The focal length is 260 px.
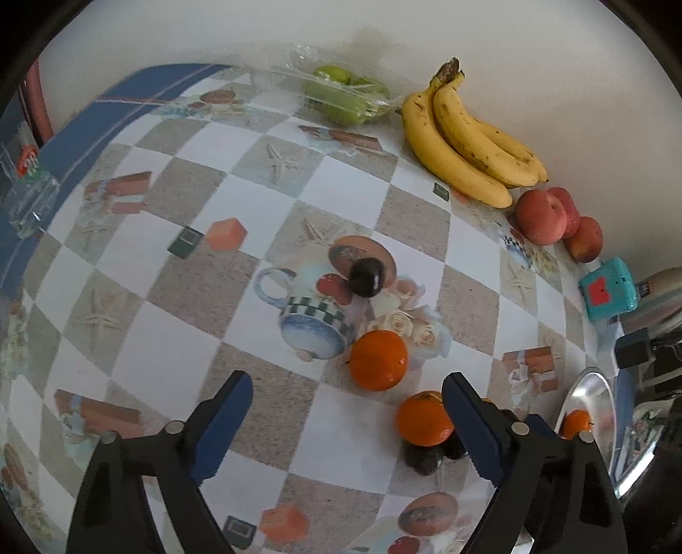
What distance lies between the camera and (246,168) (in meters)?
0.195

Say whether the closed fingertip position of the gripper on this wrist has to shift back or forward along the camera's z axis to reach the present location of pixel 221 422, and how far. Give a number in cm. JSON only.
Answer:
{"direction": "back", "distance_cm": 5.2}

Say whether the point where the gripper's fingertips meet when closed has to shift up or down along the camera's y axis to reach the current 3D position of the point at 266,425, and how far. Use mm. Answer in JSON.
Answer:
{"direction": "down", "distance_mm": 41}

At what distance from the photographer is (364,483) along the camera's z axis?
139 millimetres

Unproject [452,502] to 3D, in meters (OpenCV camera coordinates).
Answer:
(0.083, 0.156, 0.145)

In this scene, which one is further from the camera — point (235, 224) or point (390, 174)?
point (390, 174)

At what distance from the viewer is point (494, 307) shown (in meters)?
0.213

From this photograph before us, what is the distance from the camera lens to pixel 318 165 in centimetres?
21.5

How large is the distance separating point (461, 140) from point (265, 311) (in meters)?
0.256

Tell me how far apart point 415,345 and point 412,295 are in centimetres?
3.8

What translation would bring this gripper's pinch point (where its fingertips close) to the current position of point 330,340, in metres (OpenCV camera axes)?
(-0.009, -0.009, 0.038)

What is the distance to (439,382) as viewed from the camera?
0.583 ft

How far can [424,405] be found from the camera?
0.139 m

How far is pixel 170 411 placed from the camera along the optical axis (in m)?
0.125

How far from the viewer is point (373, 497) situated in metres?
0.137

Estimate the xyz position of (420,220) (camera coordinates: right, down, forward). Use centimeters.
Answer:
(6.7, -7.1, 22.2)

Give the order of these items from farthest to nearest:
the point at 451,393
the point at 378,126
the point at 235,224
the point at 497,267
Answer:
the point at 378,126
the point at 497,267
the point at 235,224
the point at 451,393

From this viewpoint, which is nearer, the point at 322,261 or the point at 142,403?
the point at 142,403

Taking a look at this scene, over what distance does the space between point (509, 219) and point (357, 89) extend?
0.242 metres

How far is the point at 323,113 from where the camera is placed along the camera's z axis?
25.2 centimetres

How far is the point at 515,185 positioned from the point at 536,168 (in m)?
0.064

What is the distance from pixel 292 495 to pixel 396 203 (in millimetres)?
241

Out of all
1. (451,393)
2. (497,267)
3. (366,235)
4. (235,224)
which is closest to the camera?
(451,393)

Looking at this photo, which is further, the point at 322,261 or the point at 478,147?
the point at 478,147

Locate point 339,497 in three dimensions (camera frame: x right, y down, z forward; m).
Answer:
(-0.004, 0.125, 0.132)

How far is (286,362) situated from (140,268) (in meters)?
0.130

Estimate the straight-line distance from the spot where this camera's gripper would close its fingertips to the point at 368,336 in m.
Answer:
0.028
